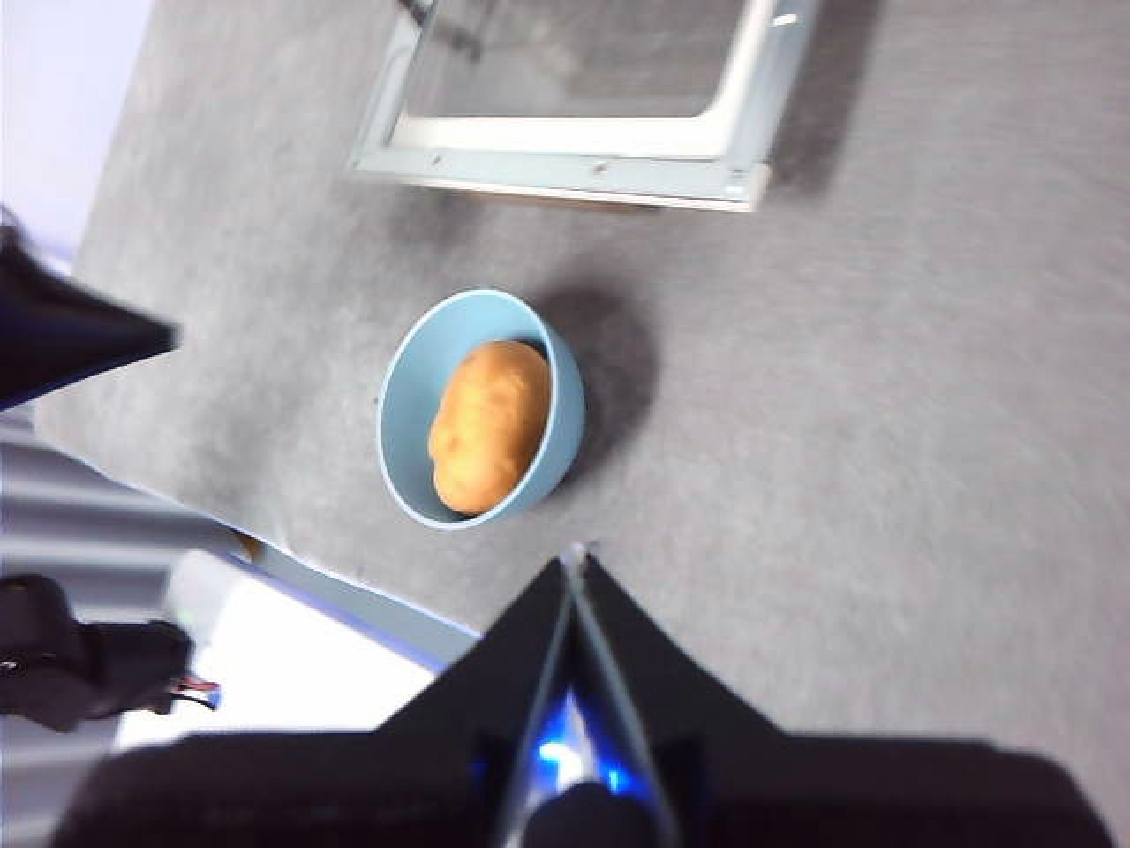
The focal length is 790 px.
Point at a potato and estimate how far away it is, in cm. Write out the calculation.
Position in the image: (488, 424)
Edges: (456, 509), (520, 344)
Size in pixels = √((520 - 456)² + (509 - 344)²) = 177 px
Actual size ≈ 8.8 cm
Depth = focal length × actual size / size in pixels = 790 × 8.8 / 177 = 39.3 cm
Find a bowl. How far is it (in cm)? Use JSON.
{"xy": [477, 317], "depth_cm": 42.0}
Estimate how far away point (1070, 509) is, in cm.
28.8
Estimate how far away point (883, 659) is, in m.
0.314
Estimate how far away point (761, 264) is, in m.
0.378
